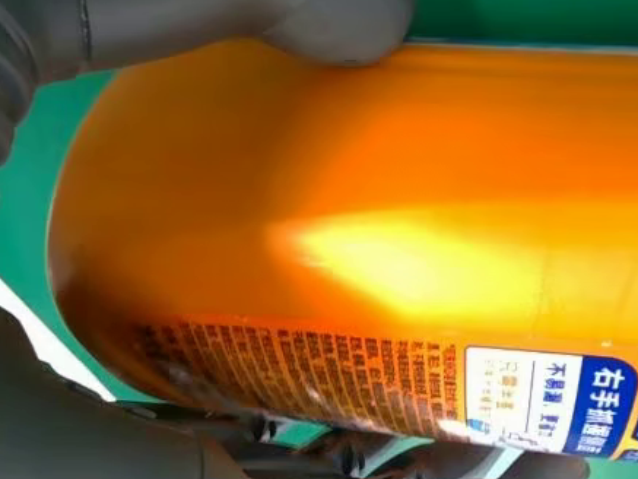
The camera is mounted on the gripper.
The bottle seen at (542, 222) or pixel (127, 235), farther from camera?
pixel (127, 235)
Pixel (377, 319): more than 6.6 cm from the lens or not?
yes
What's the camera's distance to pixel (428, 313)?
10.5 cm
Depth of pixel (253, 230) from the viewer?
11.0 cm
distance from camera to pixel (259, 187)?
11.1 cm
